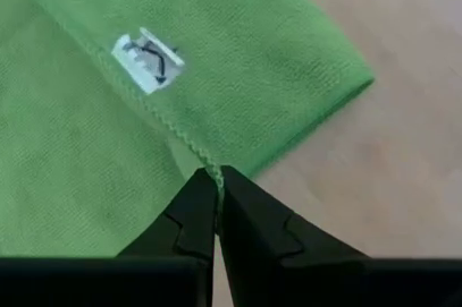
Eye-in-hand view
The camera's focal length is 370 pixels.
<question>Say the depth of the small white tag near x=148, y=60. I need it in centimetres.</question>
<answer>19.0 cm.</answer>
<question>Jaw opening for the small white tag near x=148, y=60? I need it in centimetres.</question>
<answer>2.3 cm.</answer>
